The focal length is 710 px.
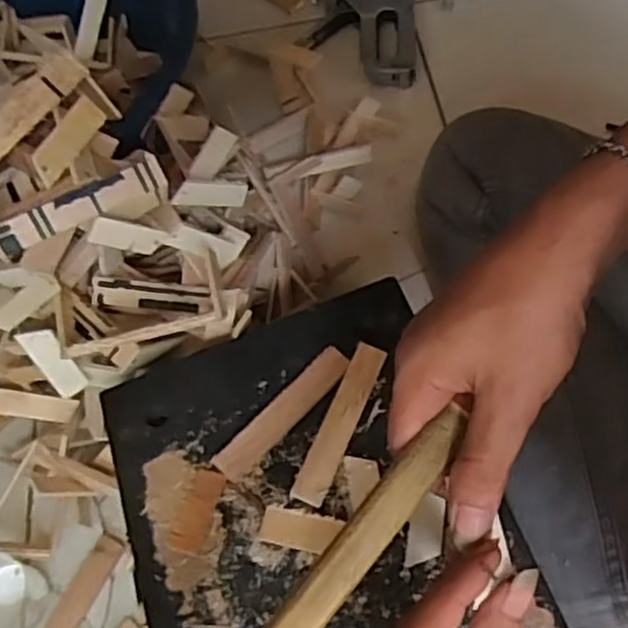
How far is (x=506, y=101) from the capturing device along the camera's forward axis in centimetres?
71.2

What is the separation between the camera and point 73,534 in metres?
0.56

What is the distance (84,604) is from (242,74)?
0.52 meters

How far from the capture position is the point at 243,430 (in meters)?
0.43

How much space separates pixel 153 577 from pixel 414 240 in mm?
354

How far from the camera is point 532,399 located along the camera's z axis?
281mm

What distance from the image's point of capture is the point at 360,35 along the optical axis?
73.7 centimetres

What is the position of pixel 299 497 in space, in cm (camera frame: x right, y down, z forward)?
(-0.6, 10.3, 41.1)

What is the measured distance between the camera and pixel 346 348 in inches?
18.03

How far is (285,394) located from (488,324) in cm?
18.5

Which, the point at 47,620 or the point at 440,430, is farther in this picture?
the point at 47,620

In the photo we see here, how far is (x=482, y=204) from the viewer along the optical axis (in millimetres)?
505

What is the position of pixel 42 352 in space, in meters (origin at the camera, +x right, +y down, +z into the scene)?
(-0.171, 0.023, 0.476)

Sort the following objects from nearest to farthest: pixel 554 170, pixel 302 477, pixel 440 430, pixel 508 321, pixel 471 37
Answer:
1. pixel 508 321
2. pixel 440 430
3. pixel 302 477
4. pixel 554 170
5. pixel 471 37

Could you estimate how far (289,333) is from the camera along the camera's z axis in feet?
1.53

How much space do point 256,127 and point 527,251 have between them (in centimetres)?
47.1

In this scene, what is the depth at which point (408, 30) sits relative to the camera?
748 millimetres

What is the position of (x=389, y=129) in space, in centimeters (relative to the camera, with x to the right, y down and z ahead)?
(7.4, -18.2, 68.0)

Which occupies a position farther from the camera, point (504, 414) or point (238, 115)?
point (238, 115)

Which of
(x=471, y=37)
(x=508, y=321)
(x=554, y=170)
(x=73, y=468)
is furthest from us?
(x=471, y=37)

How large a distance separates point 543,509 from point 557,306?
0.23m

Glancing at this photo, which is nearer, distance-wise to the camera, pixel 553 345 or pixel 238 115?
pixel 553 345

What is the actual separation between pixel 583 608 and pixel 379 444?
16.3 centimetres
